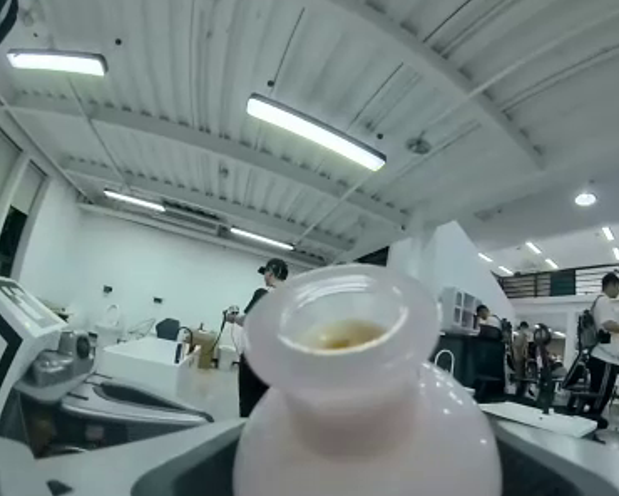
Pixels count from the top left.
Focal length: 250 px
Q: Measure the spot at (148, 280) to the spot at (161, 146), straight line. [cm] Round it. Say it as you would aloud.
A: Three hundred three centimetres.
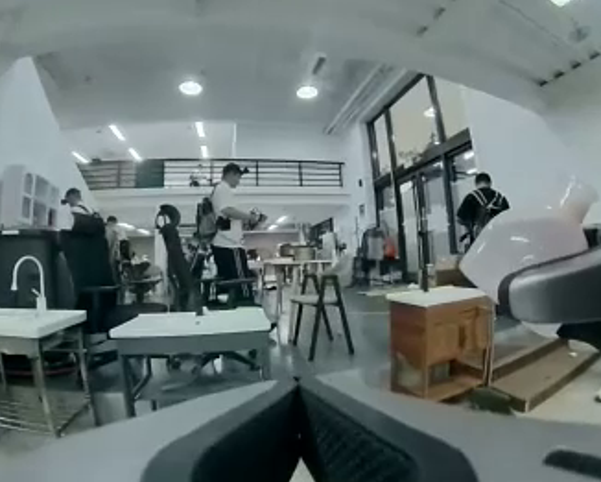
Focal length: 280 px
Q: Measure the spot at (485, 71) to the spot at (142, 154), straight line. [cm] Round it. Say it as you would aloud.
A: Seven hundred nine centimetres.
